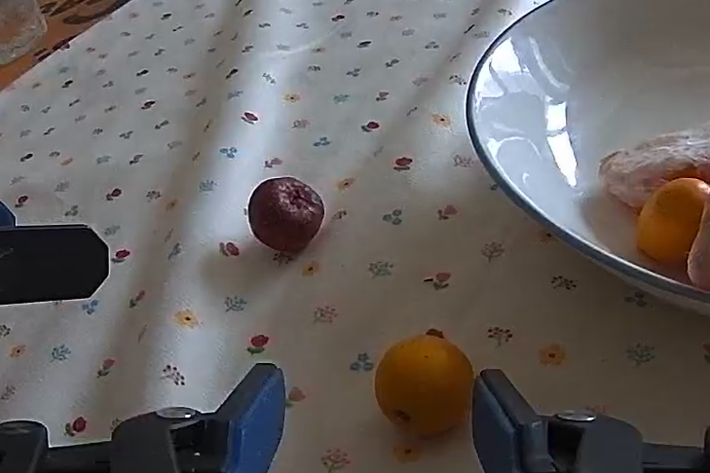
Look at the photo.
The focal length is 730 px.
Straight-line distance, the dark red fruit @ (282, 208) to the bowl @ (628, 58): 15cm.
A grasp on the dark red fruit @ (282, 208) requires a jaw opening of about 3cm.
